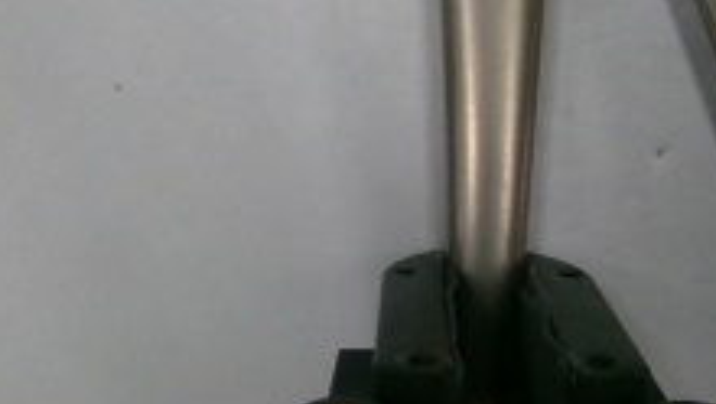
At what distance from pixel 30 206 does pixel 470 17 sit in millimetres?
69

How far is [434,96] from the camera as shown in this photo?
10.1 cm

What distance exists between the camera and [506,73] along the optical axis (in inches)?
3.21

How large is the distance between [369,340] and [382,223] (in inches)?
0.74

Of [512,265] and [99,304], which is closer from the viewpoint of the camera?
[512,265]

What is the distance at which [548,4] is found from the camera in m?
0.085

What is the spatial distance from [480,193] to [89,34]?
58 mm

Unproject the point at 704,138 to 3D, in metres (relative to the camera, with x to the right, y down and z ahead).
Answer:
(0.050, -0.009, 0.098)

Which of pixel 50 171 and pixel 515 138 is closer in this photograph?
pixel 515 138

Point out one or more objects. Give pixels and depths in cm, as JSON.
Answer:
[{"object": "metal utensil", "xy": [493, 63], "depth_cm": 8.2}]

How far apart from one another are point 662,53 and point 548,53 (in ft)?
0.061

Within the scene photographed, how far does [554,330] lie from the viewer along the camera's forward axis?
0.246ft

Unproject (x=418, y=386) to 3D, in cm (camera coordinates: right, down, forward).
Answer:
(0.6, 1.8, 6.9)

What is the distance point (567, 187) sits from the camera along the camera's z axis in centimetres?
10.1

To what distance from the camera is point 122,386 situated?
0.364ft

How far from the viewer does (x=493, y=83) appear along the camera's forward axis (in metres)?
0.082

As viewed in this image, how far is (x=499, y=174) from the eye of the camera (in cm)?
9.0
